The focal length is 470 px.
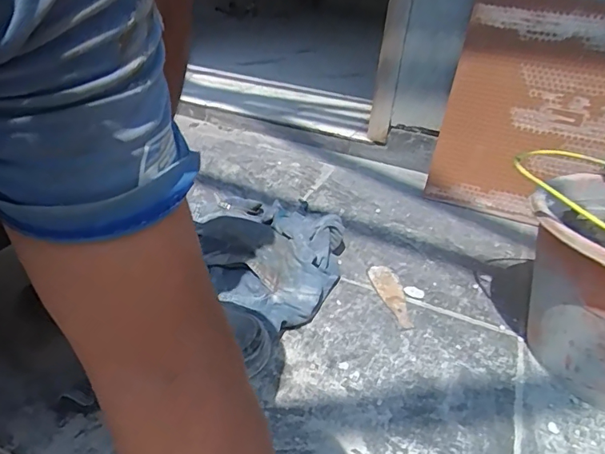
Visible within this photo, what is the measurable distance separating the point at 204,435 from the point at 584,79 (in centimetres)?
84.5

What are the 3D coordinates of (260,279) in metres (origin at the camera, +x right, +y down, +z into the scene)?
(-0.056, 0.070, 0.621)

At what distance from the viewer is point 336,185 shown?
965mm

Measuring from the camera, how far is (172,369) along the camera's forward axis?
24.7cm

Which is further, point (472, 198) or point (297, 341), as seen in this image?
point (472, 198)

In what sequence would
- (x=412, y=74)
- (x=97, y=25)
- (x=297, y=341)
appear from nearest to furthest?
(x=97, y=25), (x=297, y=341), (x=412, y=74)

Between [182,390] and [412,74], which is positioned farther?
[412,74]

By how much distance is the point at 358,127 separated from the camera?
115.8 centimetres

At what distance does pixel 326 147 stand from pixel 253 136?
19.0cm

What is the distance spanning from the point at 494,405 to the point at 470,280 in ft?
0.761

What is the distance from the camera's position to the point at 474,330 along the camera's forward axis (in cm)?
61.4

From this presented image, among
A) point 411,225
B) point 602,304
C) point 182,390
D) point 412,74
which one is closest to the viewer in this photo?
point 182,390

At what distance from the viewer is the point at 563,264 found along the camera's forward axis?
0.479 m

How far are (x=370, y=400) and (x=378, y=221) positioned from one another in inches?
15.75

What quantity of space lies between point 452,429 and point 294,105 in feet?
3.165

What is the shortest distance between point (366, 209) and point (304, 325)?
34.8 centimetres

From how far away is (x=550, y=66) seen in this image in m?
0.817

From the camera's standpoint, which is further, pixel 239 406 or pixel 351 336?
pixel 351 336

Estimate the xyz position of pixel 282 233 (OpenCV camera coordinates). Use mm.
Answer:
(-30, 10, 681)

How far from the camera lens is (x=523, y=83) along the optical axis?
0.843m

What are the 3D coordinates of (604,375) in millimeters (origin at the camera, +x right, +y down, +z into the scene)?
(318, 156, 491)

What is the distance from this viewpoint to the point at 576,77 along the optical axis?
0.803m

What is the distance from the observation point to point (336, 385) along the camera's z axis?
51.6 centimetres
